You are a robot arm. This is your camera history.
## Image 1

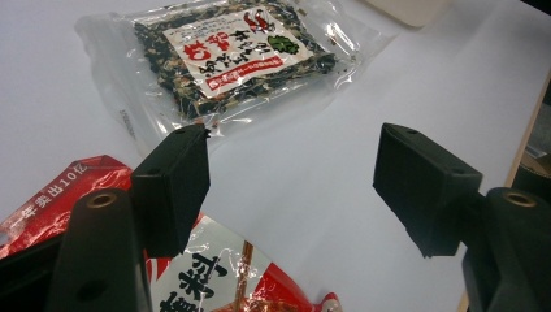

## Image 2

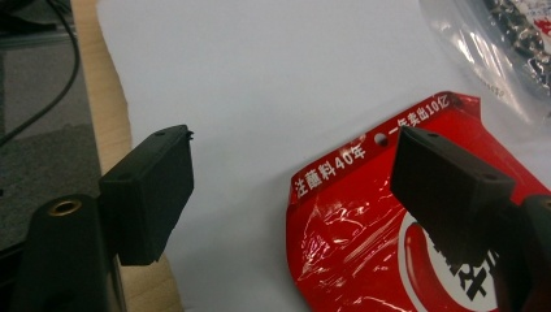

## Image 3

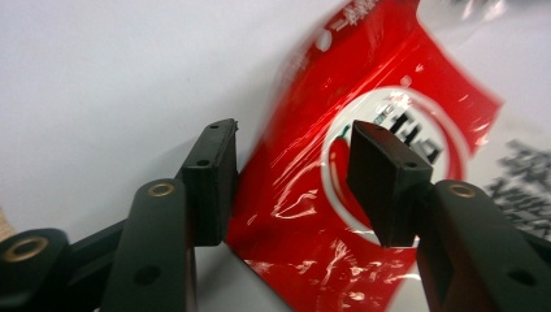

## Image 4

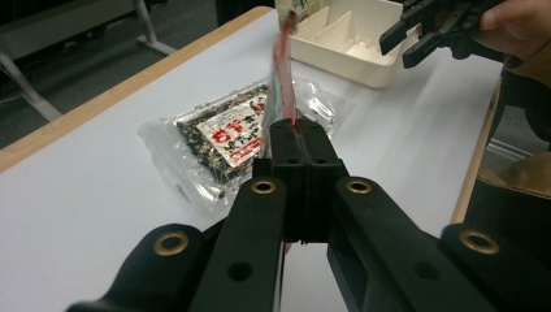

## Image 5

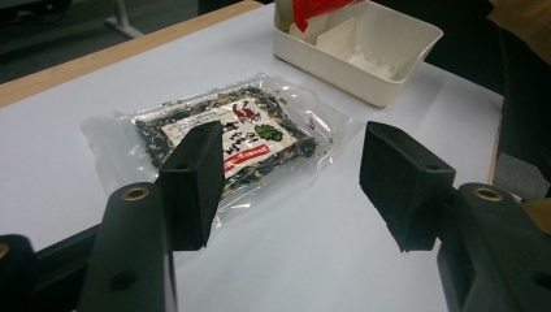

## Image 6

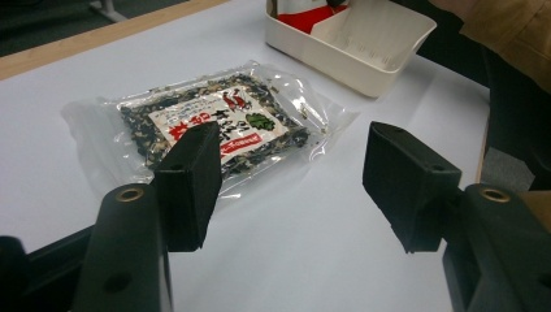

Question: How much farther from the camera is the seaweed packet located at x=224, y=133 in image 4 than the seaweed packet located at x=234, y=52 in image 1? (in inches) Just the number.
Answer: 4.8

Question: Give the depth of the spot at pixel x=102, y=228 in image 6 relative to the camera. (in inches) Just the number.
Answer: 2.4

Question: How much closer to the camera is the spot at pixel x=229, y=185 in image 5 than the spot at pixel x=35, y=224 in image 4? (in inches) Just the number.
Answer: 1.7

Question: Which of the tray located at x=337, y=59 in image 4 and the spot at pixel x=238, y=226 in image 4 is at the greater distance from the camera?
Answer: tray located at x=337, y=59 in image 4

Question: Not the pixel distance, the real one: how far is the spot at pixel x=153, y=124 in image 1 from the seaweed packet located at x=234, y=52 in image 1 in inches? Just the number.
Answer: 4.1

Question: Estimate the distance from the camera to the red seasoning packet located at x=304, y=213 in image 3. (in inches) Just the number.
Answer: 3.6

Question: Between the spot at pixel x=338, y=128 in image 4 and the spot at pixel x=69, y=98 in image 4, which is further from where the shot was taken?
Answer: spot at pixel x=69, y=98 in image 4

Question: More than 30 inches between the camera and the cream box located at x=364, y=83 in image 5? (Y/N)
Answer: N

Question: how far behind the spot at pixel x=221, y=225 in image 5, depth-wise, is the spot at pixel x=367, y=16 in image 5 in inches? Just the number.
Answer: 8.5

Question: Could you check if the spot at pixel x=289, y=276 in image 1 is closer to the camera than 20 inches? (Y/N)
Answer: Y

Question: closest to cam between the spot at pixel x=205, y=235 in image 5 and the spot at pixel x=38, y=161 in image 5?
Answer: spot at pixel x=205, y=235 in image 5

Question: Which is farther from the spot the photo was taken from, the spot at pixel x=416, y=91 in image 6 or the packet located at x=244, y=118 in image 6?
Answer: spot at pixel x=416, y=91 in image 6

